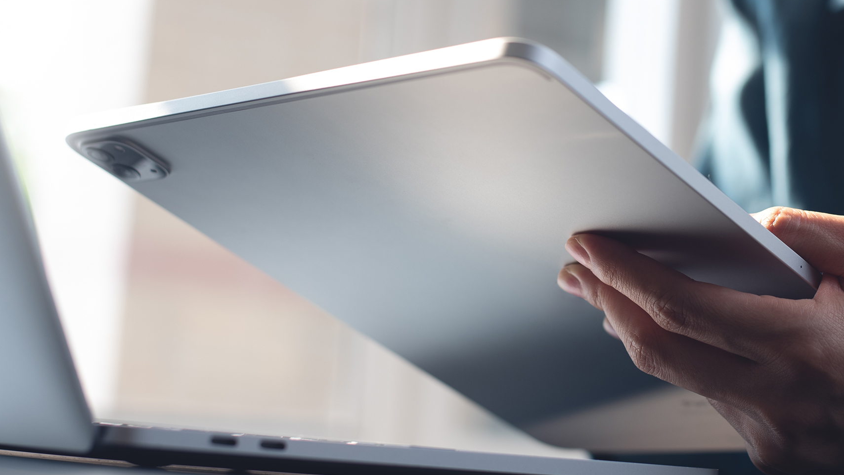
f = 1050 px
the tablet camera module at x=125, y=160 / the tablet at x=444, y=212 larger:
the tablet
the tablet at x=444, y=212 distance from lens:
39.4 cm
